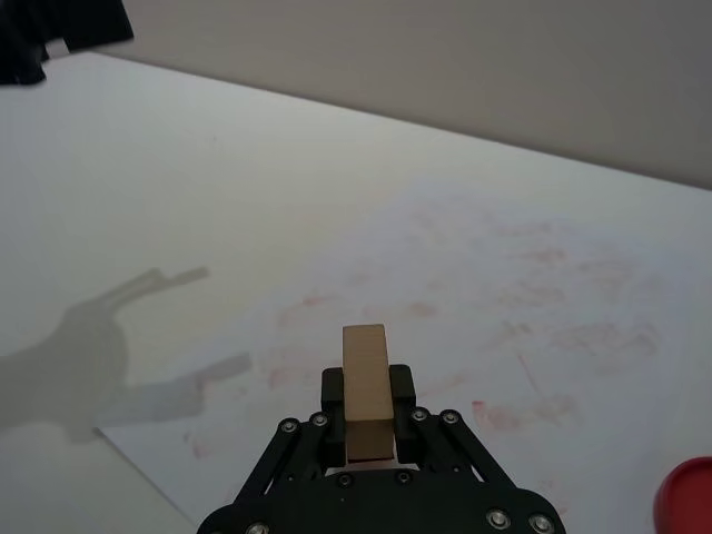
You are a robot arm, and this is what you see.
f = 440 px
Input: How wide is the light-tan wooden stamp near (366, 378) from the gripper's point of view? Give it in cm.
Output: 1.7 cm
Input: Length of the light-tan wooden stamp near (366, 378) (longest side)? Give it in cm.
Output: 5.3 cm
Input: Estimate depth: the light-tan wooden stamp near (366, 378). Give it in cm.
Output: 16.8 cm
